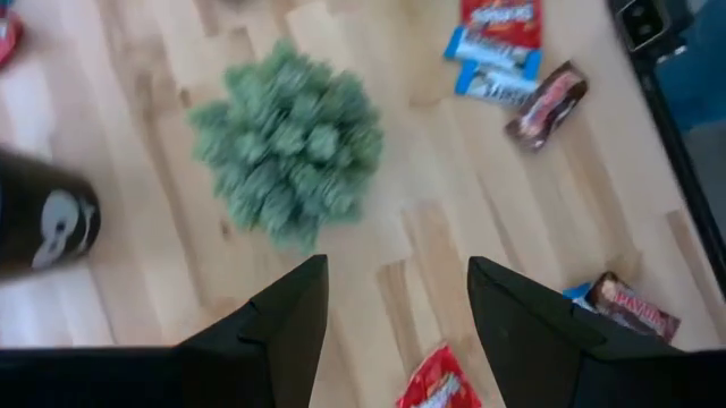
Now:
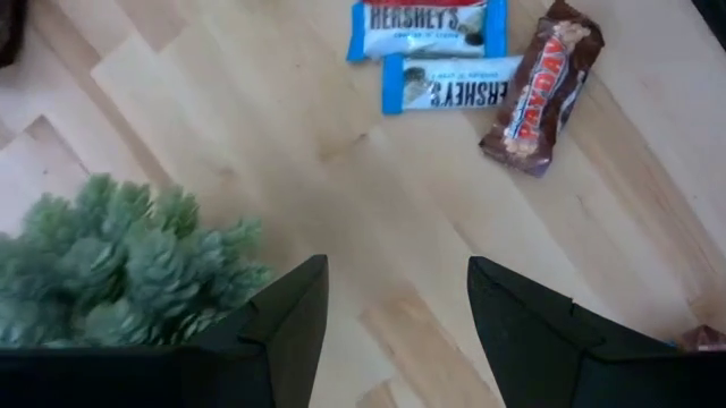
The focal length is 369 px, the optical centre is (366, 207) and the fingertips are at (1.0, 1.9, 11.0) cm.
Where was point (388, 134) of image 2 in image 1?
[453, 104]
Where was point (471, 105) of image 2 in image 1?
[507, 101]
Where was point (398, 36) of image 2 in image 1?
[477, 52]
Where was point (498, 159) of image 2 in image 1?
[514, 137]
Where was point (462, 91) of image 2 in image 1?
[504, 91]
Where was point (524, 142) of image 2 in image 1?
[532, 127]
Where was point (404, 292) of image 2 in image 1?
[433, 203]
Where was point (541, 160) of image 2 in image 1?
[539, 141]
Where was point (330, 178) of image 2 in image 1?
[411, 118]
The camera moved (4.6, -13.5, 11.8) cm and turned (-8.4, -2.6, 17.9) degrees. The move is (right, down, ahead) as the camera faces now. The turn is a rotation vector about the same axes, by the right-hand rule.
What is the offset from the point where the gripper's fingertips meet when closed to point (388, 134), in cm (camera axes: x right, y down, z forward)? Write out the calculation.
In image 1: (453, 104)
Lens distortion: small
Without the rotation = (453, 104) rotated by (8.4, 2.6, -17.9) degrees = (429, 16)
Disparity in y = 16 - 134 = -118 px
Pixels from centre = 16 - 207 = -191 px
Depth = (focal length * move down - pixels from centre * move ahead) / disparity = (369 * (-13.5) - (-191) * 11.8) / (-118) = (-4981.5 - (-2253.8)) / (-118) = -2727.7 / (-118) = 23.1 cm
Right of the camera = (x - centre x) * depth / focal length = (388 - 366) * 23.1 / 369 = 1.4 cm
Down from the camera = (y - centre y) * depth / focal length = (134 - 207) * 23.1 / 369 = -4.6 cm
Offset = (right, down, depth) - fingertips = (1.4, -4.6, 23.1) - (1.0, 1.9, 11.0) = (0.4, -6.5, 12.1) cm
Would closing now pinch that exact spot? no
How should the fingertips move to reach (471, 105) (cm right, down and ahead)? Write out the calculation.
In image 1: (507, 101)
Lens distortion: small
Without the rotation = (507, 101) rotated by (8.4, 2.6, -17.9) degrees = (484, -7)
Disparity in y = -7 - 105 = -112 px
Pixels from centre = -7 - 207 = -214 px
Depth = (focal length * move down - pixels from centre * move ahead) / disparity = (369 * (-13.5) - (-214) * 11.8) / (-112) = (-4981.5 - (-2525.2)) / (-112) = -2456.3 / (-112) = 21.9 cm
Right of the camera = (x - centre x) * depth / focal length = (471 - 366) * 21.9 / 369 = 6.2 cm
Down from the camera = (y - centre y) * depth / focal length = (105 - 207) * 21.9 / 369 = -6.1 cm
Offset = (right, down, depth) - fingertips = (6.2, -6.1, 21.9) - (1.0, 1.9, 11.0) = (5.2, -8.0, 10.9) cm
Would closing now pinch that exact spot? no
